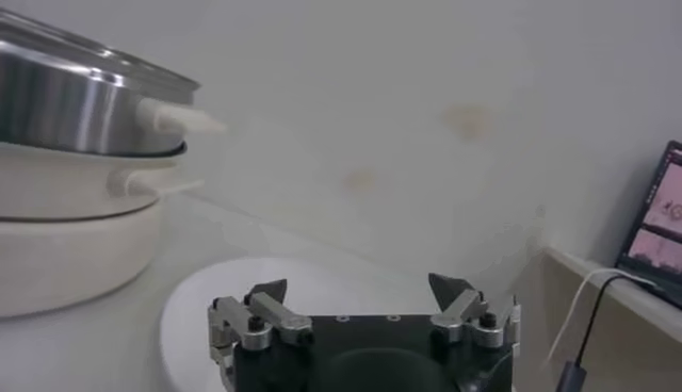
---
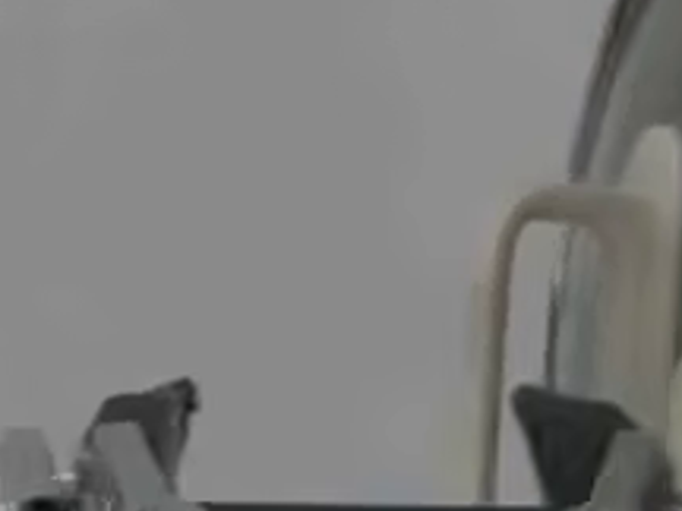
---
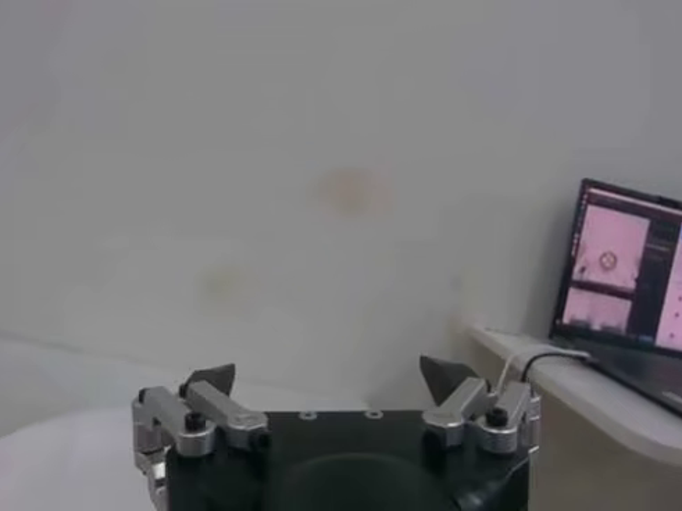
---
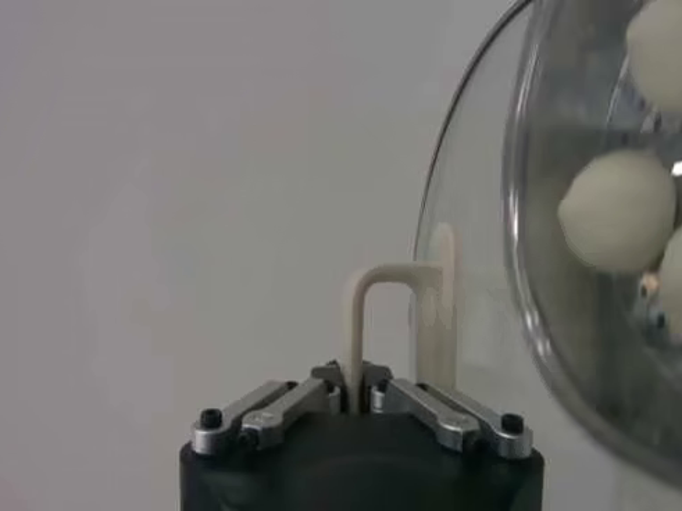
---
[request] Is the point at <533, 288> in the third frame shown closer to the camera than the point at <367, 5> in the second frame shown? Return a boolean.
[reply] False
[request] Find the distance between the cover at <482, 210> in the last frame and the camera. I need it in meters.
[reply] 0.516
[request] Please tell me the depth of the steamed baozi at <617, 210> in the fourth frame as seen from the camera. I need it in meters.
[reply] 0.286
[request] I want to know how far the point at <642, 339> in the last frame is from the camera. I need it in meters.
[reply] 0.278
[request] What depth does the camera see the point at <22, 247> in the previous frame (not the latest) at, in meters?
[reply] 0.619
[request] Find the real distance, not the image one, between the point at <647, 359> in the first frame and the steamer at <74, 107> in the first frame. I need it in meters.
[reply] 0.666
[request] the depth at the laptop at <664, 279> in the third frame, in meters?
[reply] 0.744
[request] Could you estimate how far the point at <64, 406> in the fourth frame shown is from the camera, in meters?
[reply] 0.503
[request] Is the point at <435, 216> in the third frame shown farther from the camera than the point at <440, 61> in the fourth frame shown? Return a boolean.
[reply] True
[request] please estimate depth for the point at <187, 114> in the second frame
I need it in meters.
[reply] 0.550
